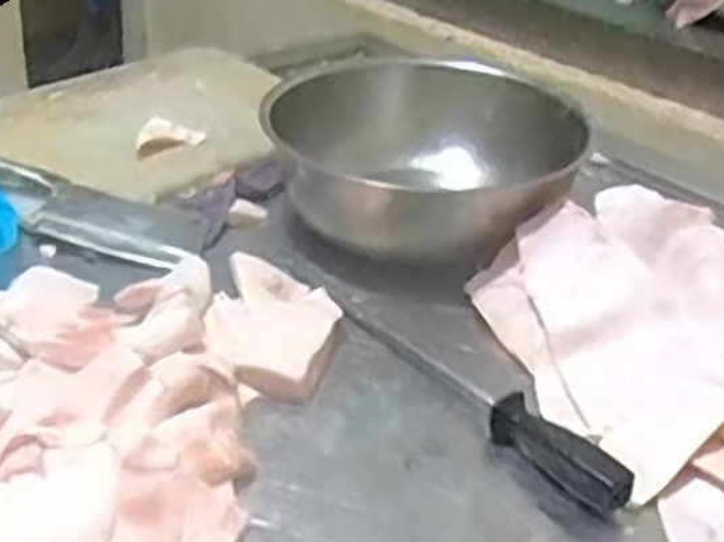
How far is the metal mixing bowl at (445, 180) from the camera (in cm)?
107.4
